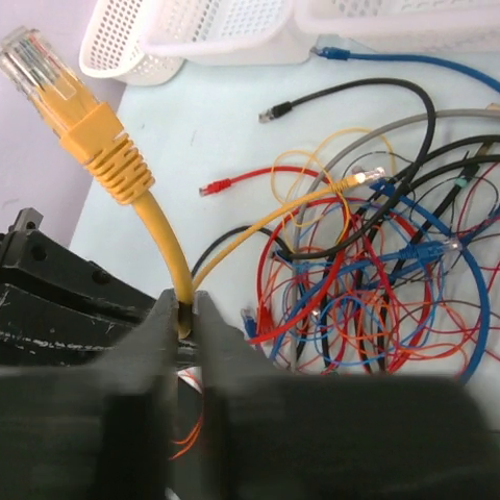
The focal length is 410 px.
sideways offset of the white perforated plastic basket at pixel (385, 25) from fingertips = right: 6.1 in
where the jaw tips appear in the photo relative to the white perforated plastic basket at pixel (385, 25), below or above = below
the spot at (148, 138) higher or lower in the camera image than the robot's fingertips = higher
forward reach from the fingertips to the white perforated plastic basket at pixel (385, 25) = 10.0 in
